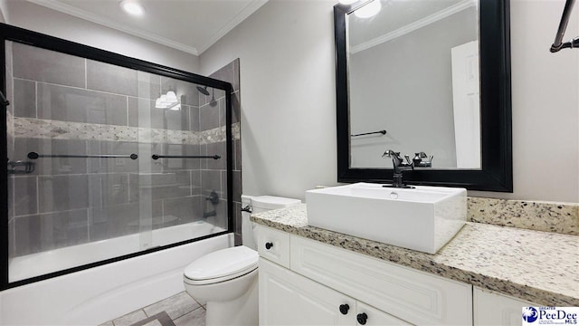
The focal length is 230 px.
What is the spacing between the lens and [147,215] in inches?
81.0

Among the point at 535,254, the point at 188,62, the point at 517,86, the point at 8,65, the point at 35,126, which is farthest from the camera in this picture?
the point at 188,62

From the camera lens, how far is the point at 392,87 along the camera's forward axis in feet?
3.87

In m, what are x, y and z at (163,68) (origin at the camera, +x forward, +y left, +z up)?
(1.97, 1.08, 0.81)

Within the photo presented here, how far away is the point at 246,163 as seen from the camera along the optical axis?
210cm

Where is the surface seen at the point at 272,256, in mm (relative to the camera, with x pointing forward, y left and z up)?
(1011, 73, -410)

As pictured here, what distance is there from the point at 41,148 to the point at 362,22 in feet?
7.57

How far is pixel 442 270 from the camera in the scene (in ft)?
1.84

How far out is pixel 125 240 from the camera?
195cm

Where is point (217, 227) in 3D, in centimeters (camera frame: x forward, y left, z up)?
(228, 71, -64)

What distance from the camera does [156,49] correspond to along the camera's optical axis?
2.47 meters

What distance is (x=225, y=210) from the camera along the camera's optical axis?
89.4 inches

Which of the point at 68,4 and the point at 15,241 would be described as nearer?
the point at 15,241

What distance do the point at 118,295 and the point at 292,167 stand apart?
1512 mm

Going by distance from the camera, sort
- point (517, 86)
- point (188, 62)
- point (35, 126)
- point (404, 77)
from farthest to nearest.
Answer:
1. point (188, 62)
2. point (35, 126)
3. point (404, 77)
4. point (517, 86)

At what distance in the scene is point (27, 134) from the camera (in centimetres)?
158

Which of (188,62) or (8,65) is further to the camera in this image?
(188,62)

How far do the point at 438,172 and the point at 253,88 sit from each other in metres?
1.55

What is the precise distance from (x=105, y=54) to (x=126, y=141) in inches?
27.0

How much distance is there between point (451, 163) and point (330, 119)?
0.67m

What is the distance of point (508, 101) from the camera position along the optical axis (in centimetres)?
85

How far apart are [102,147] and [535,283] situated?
2526 mm

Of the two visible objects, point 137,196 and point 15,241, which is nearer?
point 15,241
